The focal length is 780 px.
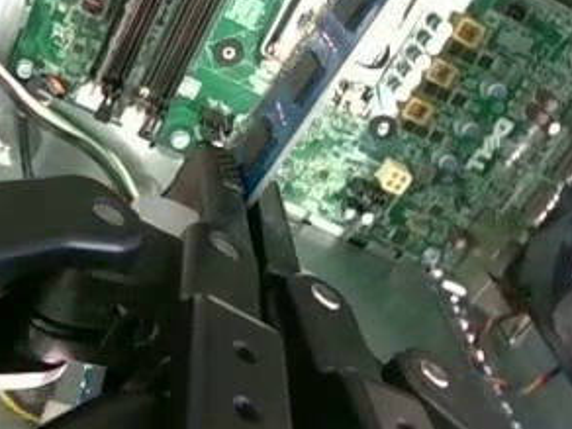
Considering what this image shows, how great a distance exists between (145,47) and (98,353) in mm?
223

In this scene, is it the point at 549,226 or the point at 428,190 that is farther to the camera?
the point at 428,190

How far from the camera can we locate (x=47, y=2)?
1.002ft

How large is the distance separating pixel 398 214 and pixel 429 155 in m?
0.031

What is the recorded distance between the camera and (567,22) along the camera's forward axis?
1.099 ft

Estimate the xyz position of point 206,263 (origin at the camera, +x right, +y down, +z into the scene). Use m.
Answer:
(-0.012, 0.008, 0.119)

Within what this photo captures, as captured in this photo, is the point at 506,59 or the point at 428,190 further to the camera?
the point at 428,190

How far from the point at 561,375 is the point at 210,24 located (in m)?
0.191

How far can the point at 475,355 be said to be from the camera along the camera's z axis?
1.145ft

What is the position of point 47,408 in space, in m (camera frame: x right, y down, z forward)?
(-0.097, 0.080, 0.306)

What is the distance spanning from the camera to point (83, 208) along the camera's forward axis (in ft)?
0.370

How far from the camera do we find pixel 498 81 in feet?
1.126

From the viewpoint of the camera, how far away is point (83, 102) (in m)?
0.326

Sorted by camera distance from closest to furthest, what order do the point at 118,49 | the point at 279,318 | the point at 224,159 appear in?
the point at 279,318 < the point at 224,159 < the point at 118,49

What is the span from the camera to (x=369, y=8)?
158 millimetres

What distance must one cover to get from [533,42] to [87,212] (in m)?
0.269

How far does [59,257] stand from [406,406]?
0.050 m

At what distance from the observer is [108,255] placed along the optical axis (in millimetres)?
109

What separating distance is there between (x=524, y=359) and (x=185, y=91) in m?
0.178

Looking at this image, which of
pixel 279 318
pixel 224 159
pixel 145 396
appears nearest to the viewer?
pixel 145 396

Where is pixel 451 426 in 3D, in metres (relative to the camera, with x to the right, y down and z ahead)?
(0.024, 0.031, 0.115)

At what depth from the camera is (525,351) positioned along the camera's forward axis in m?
0.334

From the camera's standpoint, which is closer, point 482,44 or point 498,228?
point 482,44
